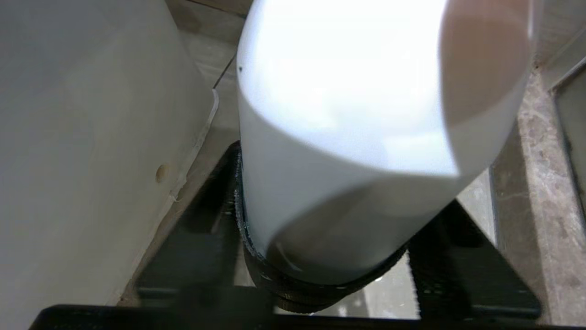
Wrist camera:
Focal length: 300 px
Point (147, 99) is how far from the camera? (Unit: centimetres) 22.0 centimetres
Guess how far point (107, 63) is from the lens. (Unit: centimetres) 17.5 centimetres
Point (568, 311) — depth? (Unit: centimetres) 22.4 centimetres
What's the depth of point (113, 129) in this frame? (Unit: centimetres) 19.2 centimetres
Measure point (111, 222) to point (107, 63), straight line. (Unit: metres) 0.110 metres
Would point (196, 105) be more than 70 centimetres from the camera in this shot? No
